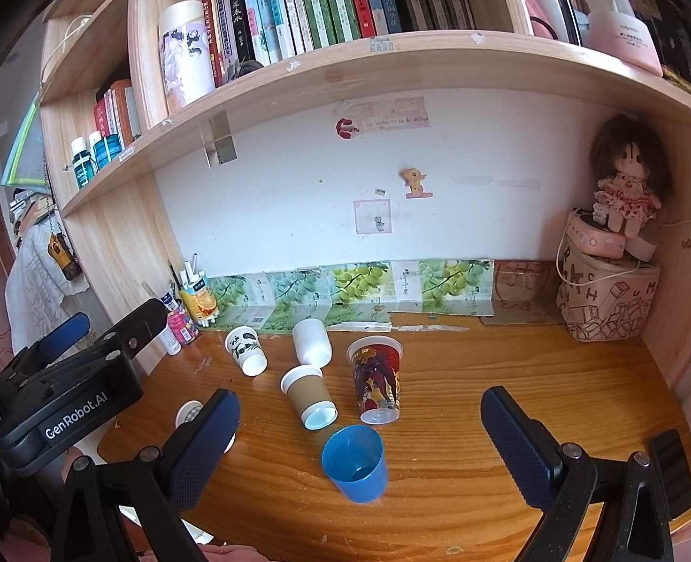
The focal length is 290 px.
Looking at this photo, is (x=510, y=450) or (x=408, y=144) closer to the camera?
(x=510, y=450)

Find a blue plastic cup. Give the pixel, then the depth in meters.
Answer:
[356,463], 0.310 meters

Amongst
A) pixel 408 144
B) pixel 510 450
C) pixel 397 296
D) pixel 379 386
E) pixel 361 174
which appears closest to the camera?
pixel 510 450

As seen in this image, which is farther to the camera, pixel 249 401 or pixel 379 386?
pixel 249 401

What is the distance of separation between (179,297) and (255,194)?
33.4 cm

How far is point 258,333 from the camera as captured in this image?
0.648m

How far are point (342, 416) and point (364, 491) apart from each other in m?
0.156

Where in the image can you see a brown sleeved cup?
[309,397]

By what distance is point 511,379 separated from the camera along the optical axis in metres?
0.399

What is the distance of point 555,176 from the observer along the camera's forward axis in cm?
40.7

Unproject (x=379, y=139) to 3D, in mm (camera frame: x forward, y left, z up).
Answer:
(473, -56, 255)

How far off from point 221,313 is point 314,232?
0.368 metres

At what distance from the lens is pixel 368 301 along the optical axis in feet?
2.170

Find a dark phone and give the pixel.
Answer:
[672,472]

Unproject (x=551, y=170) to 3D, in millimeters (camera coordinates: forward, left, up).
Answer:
(404, -369, 213)

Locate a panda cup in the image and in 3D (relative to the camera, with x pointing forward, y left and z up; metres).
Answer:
(246, 350), at (0.515, 0.189, -0.128)

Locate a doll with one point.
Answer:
(629,191)

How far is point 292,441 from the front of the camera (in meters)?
0.389

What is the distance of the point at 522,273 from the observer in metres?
0.522

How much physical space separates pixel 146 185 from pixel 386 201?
604 mm

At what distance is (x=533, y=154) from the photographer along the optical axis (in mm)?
403

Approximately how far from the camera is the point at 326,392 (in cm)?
41.1

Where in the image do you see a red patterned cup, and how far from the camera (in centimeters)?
(376, 378), 38.7 centimeters
